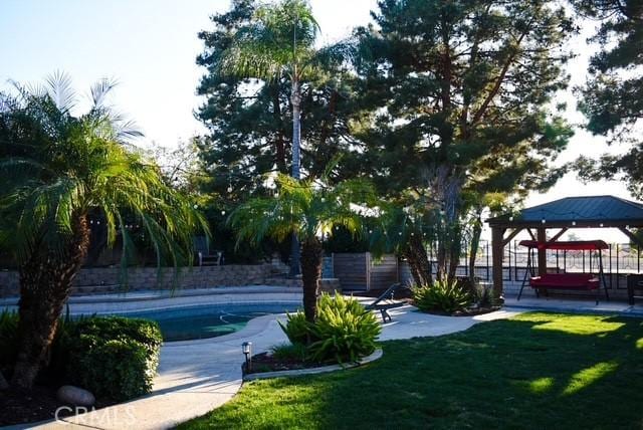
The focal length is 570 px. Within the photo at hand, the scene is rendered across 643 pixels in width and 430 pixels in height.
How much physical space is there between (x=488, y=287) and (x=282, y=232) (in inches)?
329

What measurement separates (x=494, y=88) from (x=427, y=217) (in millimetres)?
6154

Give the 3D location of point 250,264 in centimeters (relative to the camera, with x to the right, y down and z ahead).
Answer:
(-288, 202, 2317)

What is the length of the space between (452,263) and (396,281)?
230 inches

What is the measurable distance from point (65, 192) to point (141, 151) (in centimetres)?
162

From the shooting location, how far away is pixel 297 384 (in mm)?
6652

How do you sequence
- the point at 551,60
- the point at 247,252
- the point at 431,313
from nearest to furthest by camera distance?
the point at 431,313 → the point at 551,60 → the point at 247,252

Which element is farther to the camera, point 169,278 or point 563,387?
point 169,278

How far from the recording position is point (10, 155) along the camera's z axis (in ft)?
20.0

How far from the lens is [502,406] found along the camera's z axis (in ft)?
19.0

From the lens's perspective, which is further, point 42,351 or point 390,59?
point 390,59

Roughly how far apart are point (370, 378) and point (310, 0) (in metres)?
16.1

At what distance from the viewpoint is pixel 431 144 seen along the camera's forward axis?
19281 mm

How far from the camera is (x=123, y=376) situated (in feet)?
20.1

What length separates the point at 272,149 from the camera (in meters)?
25.0

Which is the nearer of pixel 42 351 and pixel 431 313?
pixel 42 351

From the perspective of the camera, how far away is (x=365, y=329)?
27.1 feet

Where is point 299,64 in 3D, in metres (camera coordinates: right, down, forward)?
(-0.74, -5.16, 19.56)

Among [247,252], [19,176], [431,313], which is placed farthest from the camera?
[247,252]

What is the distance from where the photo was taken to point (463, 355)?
8375mm

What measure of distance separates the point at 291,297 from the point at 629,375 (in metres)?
12.2

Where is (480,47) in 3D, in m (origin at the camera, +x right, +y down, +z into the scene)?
(5.25, -5.52, 18.78)

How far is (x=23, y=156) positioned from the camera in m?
6.07
